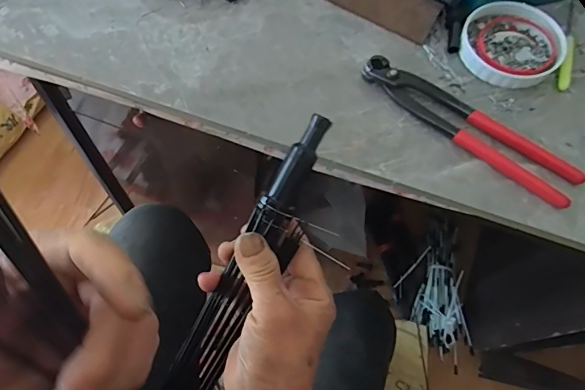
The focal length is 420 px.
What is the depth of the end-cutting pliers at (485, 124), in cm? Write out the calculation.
Edge pixels: (361, 71), (570, 200)
Actual span parallel to the image plane ≈ 21.1 cm
Span in pixels = sqrt((570 - 361)^2 + (200 - 71)^2) = 246 px
Distance = focal length * actual span / span in pixels = 420 * 21.1 / 246 = 36.0 cm
